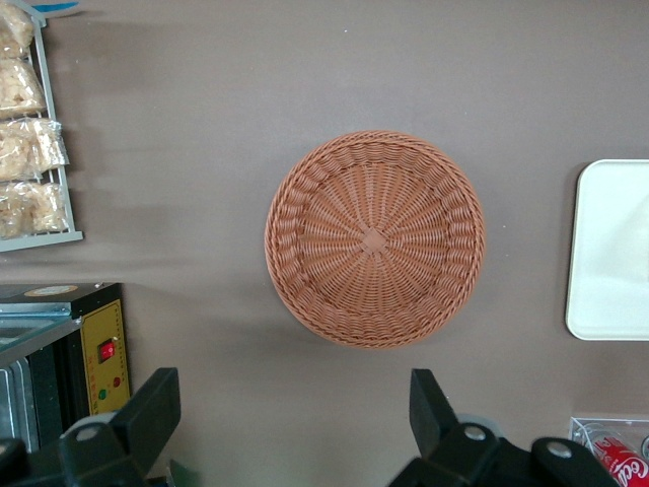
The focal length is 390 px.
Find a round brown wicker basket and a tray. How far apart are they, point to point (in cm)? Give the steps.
Round brown wicker basket: at (375, 225), depth: about 56.3 cm
Tray: at (606, 308), depth: about 58.2 cm
Offset in the image plane: about 36.9 cm
Depth offset = 58.2 - 56.3 = 1.9 cm
Total distance = sqrt(offset in the image plane^2 + depth offset^2) = sqrt(36.9^2 + 1.9^2) = 36.9 cm
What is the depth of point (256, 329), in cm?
59.9
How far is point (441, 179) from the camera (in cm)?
52.9
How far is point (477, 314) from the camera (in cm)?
59.0
